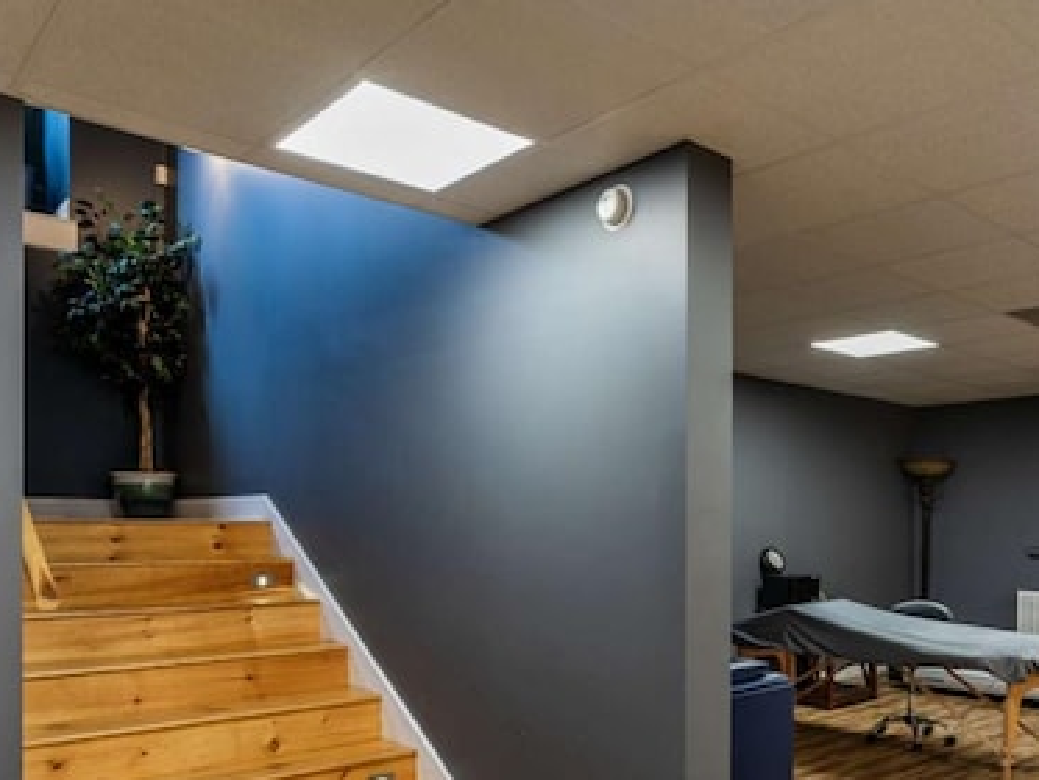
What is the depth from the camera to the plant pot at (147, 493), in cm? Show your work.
Opposite edges: (112, 492), (175, 492)
True span across the line of sight ≈ 35.7 cm
Span in the image = 175 - 112 = 63 px
Focal length ≈ 950 px
Depth = focal length * true span / span in the image = 950 * 35.7 / 63 = 538.3 cm
